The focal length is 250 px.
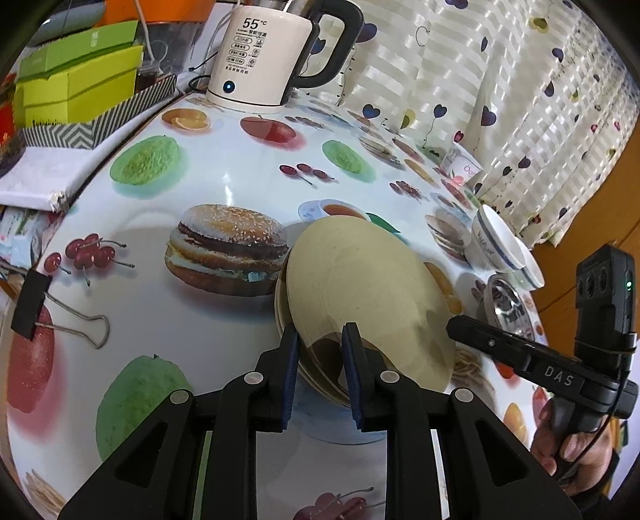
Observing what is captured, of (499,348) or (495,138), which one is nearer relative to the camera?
(499,348)

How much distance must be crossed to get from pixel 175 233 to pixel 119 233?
47 mm

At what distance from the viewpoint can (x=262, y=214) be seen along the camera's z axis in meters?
0.205

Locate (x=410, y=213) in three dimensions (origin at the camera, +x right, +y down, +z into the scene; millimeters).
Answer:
(129, -77, 320)

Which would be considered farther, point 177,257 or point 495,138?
point 495,138

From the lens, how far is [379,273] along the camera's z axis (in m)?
0.182

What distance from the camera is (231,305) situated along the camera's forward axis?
151 millimetres

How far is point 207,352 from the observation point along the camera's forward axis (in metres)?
0.128

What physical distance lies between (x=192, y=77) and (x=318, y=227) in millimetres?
505

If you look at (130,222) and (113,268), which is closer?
(113,268)

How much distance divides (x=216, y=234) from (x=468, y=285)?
0.304 metres

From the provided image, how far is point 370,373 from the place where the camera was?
81mm

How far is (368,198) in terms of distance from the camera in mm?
292

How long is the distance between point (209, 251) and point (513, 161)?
982mm

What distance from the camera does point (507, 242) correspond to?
312 mm

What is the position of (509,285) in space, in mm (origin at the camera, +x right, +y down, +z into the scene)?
(260, 23, 261)

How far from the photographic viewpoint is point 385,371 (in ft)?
0.260

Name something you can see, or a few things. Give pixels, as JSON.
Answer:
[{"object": "white electric kettle", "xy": [260, 52]}, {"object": "binder clip", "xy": [40, 308]}]
